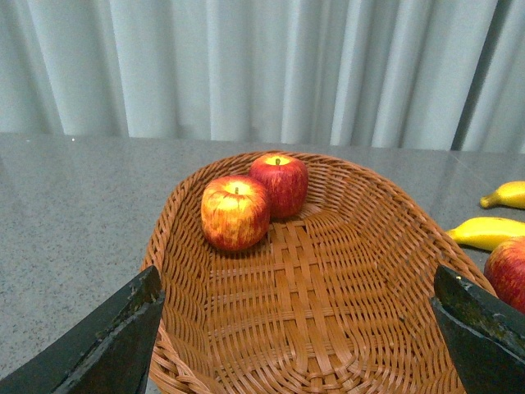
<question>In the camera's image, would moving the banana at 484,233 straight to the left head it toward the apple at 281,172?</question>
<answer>yes</answer>
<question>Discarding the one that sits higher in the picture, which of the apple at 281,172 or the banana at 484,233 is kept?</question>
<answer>the banana</answer>
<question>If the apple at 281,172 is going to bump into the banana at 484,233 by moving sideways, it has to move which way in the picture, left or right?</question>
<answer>right</answer>
